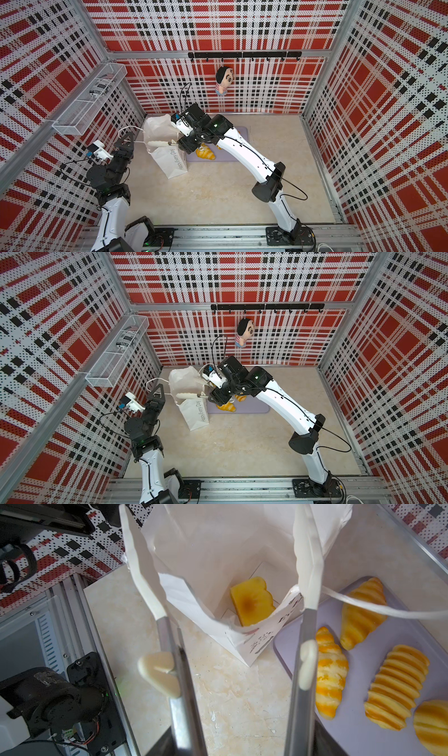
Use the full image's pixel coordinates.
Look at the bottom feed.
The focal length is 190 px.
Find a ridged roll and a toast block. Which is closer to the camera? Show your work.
Ridged roll: pixel (396, 686), depth: about 32.5 cm
Toast block: pixel (253, 601), depth: about 35.9 cm
Comparison: 32.5 < 35.9
Answer: ridged roll
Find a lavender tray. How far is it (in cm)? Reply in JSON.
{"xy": [365, 743], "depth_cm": 33.8}
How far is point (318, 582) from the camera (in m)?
0.10
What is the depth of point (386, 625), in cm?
38.5
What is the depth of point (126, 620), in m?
0.44
